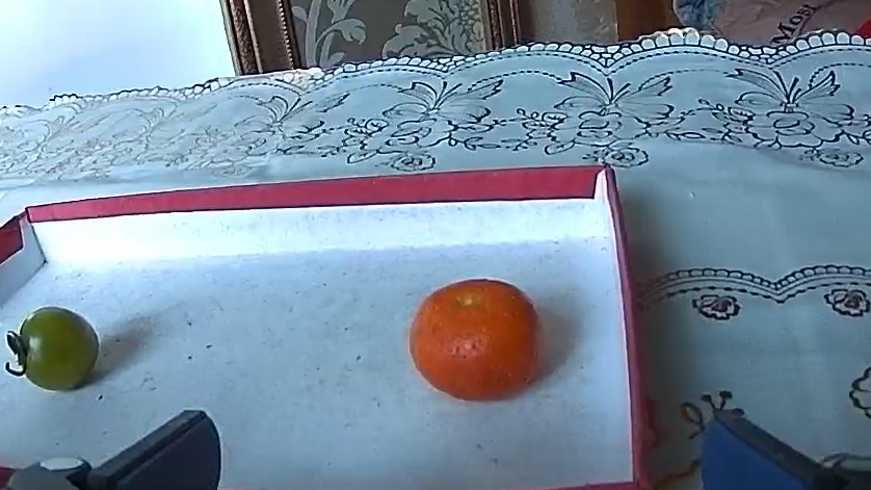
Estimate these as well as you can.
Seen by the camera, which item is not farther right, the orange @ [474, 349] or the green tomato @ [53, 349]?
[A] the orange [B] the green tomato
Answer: B
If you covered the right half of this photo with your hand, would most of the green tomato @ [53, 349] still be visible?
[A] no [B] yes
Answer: B
